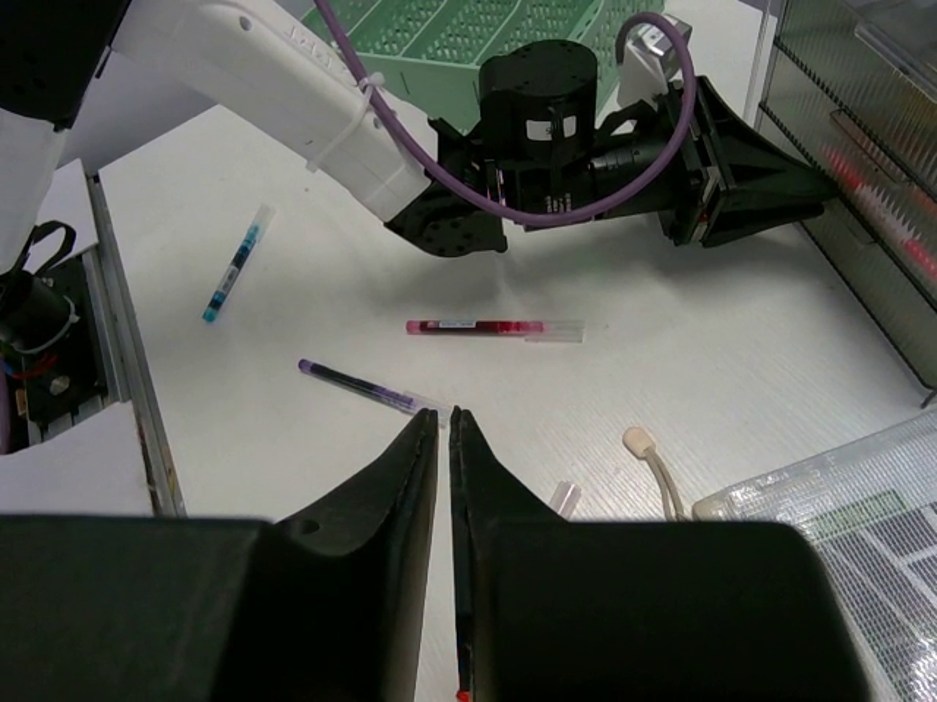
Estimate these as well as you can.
If a vertical line is drawn on the image halfway between the pink pen at (571,329) and the purple pen at (385,395), is the purple pen at (385,395) to its left or right?

left

If the wrist rolled 180 degrees so the camera is upside down, would the pink pen at (571,329) show up to the right or left of the purple pen at (385,395)?

left

